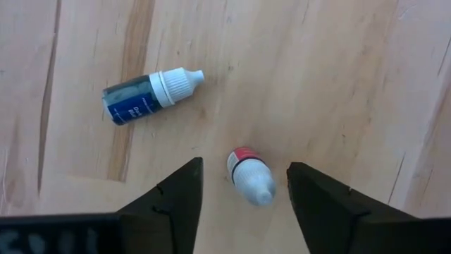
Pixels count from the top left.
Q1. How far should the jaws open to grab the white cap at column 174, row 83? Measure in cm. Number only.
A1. 1.4

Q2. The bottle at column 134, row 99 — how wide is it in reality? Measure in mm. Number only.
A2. 17

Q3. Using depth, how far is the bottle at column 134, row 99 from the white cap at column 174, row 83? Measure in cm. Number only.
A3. 2.0

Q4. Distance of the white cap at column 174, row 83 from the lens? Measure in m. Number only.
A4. 0.109

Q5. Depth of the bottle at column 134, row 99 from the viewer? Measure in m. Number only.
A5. 0.105

